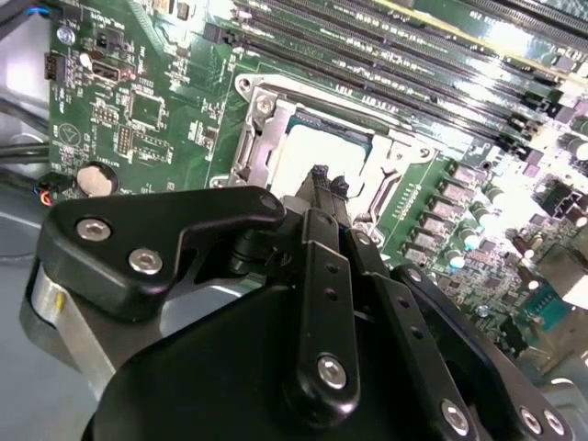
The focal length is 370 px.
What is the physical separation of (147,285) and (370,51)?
0.460 ft

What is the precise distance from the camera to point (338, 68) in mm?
164

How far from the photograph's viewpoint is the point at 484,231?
199mm

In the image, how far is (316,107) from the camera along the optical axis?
0.568ft

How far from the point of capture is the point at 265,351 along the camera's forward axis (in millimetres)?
70

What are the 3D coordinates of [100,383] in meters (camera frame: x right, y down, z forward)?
(-0.034, 0.029, 0.064)

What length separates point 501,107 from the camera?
165mm

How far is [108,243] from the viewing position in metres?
0.071

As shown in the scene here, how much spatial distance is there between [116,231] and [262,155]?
4.59 inches

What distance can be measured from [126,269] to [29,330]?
0.033m

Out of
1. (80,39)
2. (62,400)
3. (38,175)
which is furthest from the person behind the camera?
(38,175)

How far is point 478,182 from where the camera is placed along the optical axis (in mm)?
185

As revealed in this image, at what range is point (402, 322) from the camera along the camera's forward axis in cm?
8.4

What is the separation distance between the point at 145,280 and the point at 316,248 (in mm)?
45

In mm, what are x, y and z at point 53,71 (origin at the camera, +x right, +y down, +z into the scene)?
(-117, -72, 176)

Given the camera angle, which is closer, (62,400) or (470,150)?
(62,400)

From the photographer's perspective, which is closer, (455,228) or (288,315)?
(288,315)

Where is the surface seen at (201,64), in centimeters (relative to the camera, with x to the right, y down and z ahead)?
(-4.3, -7.3, 17.2)

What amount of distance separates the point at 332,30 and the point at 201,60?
0.062m

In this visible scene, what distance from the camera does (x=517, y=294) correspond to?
0.708 ft

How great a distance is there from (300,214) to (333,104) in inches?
2.87

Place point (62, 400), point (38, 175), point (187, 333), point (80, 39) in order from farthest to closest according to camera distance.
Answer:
1. point (38, 175)
2. point (80, 39)
3. point (62, 400)
4. point (187, 333)

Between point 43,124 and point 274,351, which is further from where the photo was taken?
point 43,124
